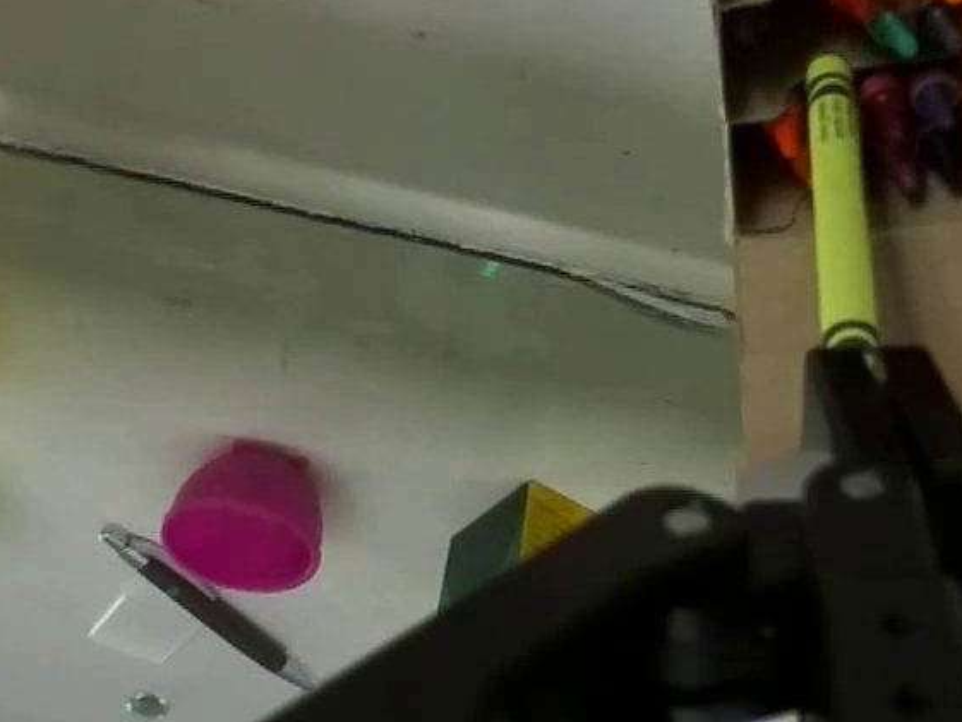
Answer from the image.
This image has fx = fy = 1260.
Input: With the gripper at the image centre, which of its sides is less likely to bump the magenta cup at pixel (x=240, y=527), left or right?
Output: Right.
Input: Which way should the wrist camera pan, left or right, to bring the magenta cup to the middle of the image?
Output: Left.
